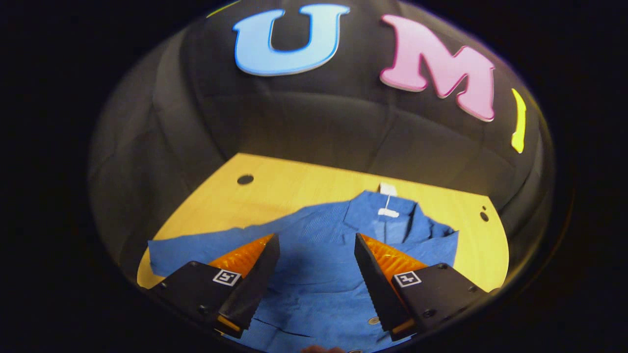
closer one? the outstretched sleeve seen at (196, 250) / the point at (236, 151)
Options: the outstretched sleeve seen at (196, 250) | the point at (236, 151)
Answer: the outstretched sleeve seen at (196, 250)
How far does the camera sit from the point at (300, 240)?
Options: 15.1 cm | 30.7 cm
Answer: 30.7 cm
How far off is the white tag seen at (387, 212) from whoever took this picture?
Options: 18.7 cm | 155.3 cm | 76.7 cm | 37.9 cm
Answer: 37.9 cm
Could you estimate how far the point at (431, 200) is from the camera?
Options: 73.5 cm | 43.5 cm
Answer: 43.5 cm
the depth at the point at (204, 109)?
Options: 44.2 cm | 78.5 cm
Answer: 44.2 cm
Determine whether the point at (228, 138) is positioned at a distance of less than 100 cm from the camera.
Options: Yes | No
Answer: Yes
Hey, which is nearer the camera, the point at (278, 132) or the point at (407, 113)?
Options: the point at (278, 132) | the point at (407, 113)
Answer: the point at (407, 113)
